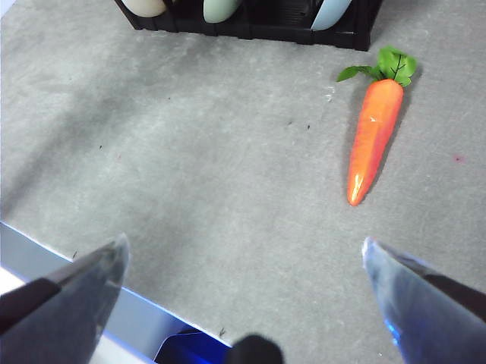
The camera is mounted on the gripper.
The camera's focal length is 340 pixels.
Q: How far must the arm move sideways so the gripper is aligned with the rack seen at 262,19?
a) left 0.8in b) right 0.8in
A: b) right 0.8in
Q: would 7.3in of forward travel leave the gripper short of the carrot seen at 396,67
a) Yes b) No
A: a) Yes
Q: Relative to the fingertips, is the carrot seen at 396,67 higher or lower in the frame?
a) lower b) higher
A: b) higher
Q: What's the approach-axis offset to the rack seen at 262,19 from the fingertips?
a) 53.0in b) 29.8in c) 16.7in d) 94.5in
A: c) 16.7in
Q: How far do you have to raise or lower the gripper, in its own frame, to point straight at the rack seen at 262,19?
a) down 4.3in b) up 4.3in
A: b) up 4.3in
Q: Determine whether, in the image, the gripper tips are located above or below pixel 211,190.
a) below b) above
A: a) below
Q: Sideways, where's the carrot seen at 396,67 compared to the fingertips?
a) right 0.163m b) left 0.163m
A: a) right 0.163m
